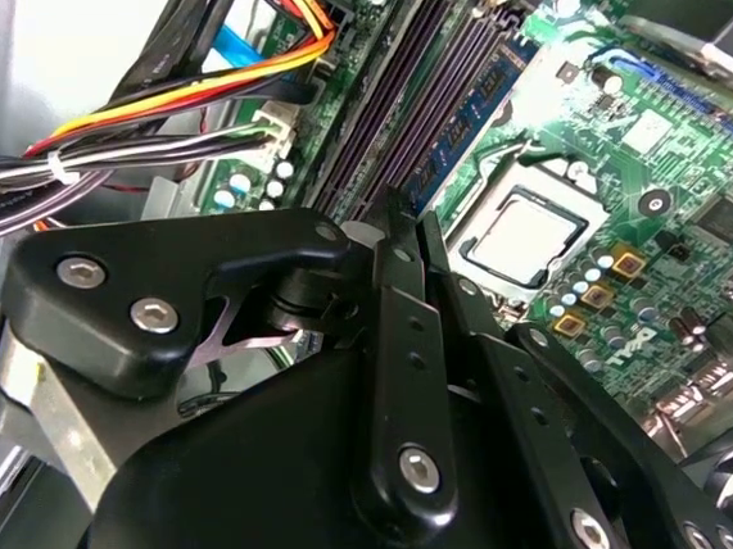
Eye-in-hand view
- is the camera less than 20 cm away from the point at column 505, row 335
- Yes
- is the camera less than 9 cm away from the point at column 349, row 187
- No
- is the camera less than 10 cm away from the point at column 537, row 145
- No
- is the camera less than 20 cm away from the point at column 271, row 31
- Yes
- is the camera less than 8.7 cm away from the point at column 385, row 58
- No
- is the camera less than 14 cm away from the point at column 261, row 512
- Yes
